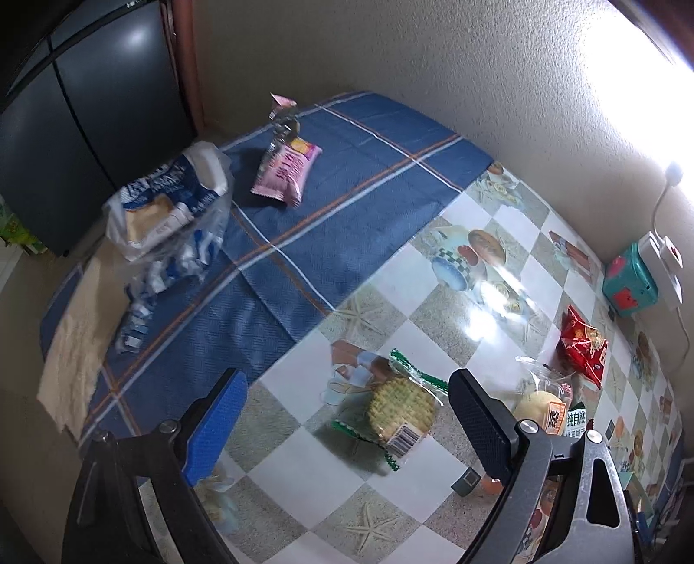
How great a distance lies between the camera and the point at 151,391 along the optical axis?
0.17 metres

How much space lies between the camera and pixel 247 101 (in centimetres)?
67.5

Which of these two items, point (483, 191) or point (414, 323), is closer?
point (414, 323)

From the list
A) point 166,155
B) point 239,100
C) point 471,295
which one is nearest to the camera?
point 471,295

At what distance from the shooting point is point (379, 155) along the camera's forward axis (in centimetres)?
31.0

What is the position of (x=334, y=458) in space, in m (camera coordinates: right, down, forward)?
(-0.008, 0.118, 0.171)

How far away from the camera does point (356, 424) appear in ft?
0.60

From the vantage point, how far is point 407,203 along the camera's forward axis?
276mm

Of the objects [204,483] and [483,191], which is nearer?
[204,483]

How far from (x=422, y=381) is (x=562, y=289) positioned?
0.24 metres

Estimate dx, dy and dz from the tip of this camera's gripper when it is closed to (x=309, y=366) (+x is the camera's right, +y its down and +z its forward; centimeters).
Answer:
(-2.8, 1.7, 6.8)

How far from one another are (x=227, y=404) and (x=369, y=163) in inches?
12.07

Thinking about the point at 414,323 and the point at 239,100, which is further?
the point at 239,100

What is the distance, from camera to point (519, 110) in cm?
25.5

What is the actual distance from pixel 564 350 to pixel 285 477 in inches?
11.83

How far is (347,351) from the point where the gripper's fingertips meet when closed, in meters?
0.08

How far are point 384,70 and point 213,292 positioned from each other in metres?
0.47

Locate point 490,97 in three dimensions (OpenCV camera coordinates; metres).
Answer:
(0.221, -0.305, 0.273)

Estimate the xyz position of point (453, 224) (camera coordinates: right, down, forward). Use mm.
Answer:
(120, -82, 270)

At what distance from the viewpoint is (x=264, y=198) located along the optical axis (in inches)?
10.39

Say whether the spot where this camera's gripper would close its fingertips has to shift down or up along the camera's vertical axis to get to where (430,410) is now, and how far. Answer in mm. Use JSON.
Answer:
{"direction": "down", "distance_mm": 46}

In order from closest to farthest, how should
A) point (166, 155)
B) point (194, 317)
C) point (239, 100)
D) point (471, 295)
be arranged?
point (194, 317) → point (471, 295) → point (239, 100) → point (166, 155)

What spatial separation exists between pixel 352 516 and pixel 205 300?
0.22 metres

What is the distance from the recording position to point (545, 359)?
214 mm

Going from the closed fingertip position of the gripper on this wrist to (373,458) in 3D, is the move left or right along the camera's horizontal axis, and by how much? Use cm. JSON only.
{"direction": "right", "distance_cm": 2.1}

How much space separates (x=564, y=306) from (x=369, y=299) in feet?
0.81

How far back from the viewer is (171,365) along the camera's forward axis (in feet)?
0.61
